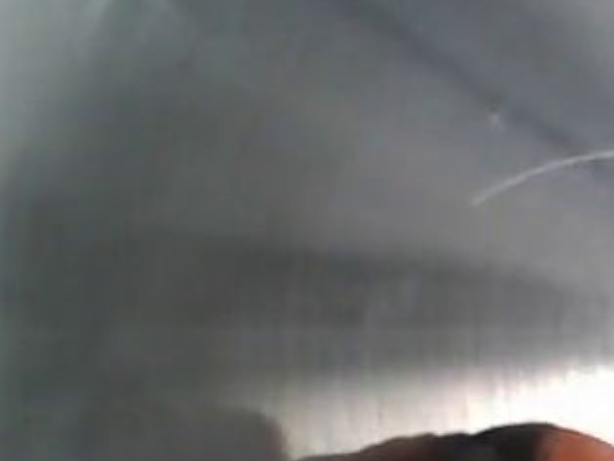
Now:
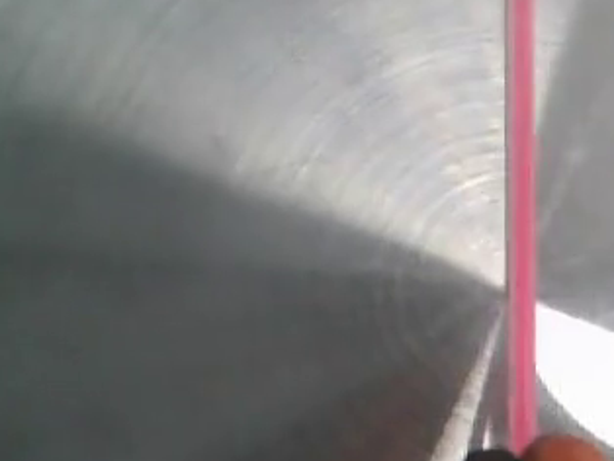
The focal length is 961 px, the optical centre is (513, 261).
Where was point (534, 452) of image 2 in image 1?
on the gripper
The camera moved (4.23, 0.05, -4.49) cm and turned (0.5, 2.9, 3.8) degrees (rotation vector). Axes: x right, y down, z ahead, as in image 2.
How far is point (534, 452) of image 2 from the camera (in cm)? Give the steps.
Same point in image 1: it moves with the camera, so can't triangulate
Depth by eye ≈ 11.2 cm
